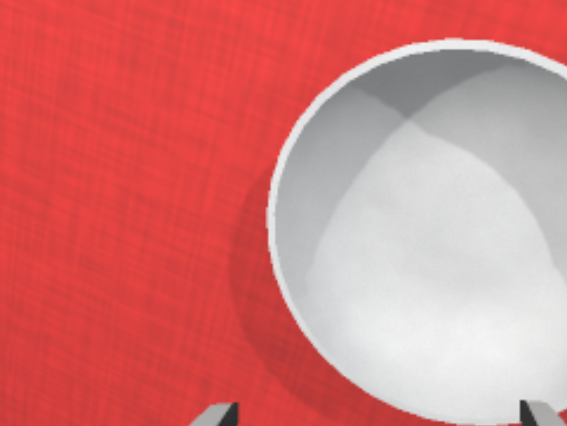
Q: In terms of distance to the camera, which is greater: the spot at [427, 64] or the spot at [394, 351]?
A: The spot at [394, 351].
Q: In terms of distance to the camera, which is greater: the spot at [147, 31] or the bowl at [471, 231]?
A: The spot at [147, 31].
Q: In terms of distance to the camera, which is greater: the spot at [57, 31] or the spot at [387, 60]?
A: The spot at [57, 31].
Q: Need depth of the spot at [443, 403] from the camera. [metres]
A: 0.204 meters.
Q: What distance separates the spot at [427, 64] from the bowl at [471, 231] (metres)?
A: 0.070 meters.
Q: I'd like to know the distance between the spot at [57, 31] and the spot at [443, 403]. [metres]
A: 0.229 meters.
